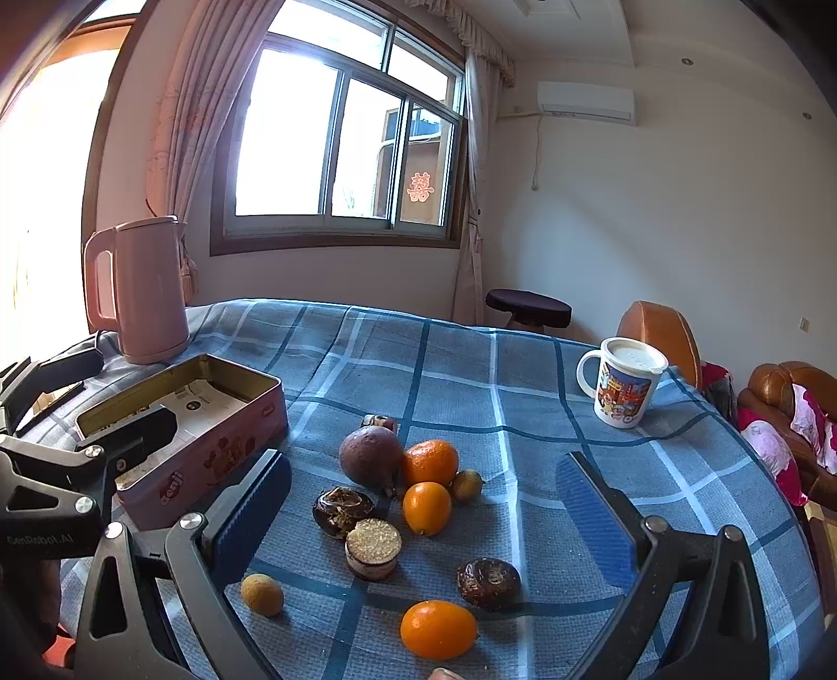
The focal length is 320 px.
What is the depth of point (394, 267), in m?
1.88
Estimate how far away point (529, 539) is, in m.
0.20
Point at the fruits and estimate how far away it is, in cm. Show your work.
Position in the image: (424, 471)
Edges: (402, 462), (459, 463)
Span in pixels = sqrt((459 - 402)**2 + (463 - 462)**2) = 57 px
Actual span ~ 4.4 cm
Distance = focal length * actual span / span in pixels = 320 * 4.4 / 57 = 24.7 cm
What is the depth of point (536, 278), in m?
2.39
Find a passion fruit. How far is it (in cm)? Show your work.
Position in the image: (372, 453)
Edges: (341, 443), (399, 467)
Span in pixels = sqrt((399 - 341)**2 + (467 - 443)**2) = 63 px
Actual span ~ 4.8 cm
Distance = focal length * actual span / span in pixels = 320 * 4.8 / 63 = 24.4 cm
